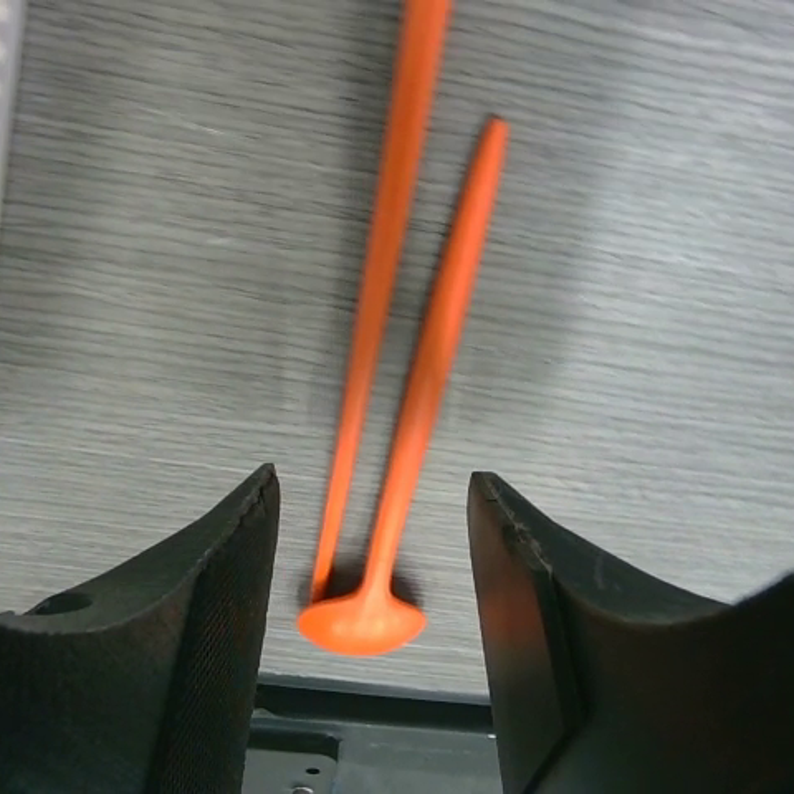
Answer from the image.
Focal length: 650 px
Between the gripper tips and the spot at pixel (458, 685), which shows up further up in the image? The gripper tips.
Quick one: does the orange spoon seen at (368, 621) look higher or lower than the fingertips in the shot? Lower.
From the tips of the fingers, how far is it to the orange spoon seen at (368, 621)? 7.2 centimeters.
